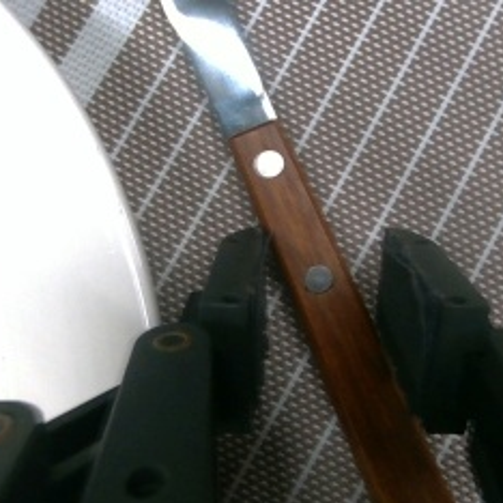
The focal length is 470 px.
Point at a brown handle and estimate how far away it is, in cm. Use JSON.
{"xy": [394, 461], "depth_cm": 8.9}
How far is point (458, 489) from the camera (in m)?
0.102
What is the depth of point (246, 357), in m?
0.071
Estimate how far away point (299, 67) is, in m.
0.114
